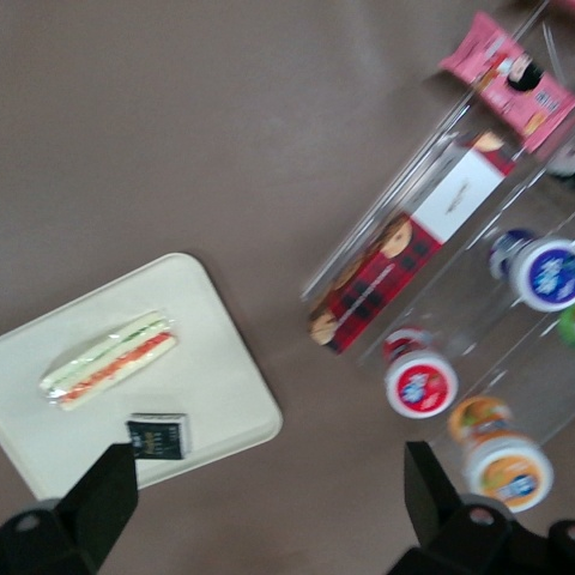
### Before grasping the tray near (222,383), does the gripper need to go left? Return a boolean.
true

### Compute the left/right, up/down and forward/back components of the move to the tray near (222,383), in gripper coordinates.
left by 3.8 inches, down by 4.8 inches, forward by 16.4 inches

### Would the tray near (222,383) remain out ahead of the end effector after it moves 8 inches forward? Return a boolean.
true

